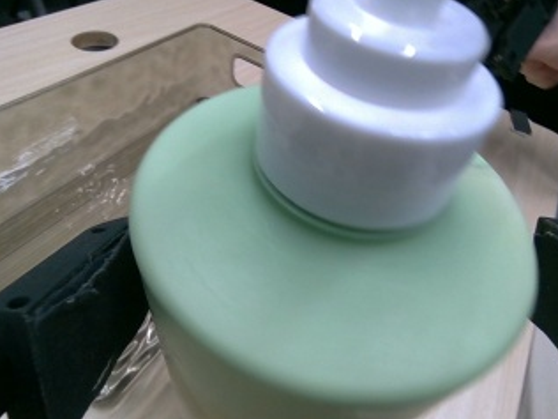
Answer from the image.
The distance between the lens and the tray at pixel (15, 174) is 27 centimetres.
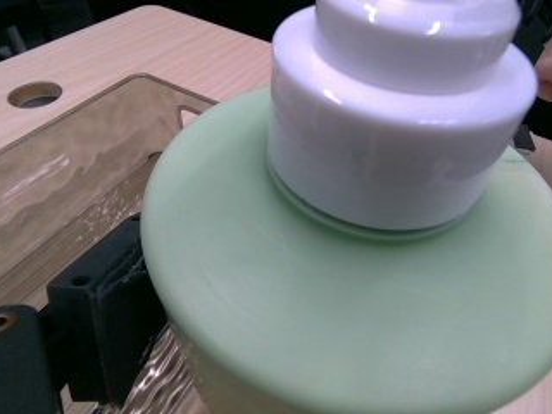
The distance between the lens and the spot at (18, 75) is 42 centimetres.
